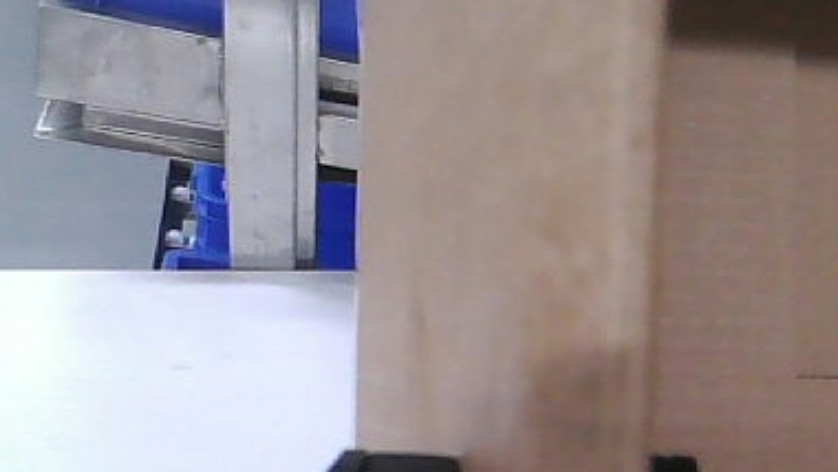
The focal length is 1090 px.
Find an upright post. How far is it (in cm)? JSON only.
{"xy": [272, 20], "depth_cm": 76.5}
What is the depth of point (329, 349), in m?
0.780
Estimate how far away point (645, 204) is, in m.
0.080
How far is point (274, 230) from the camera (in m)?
0.854
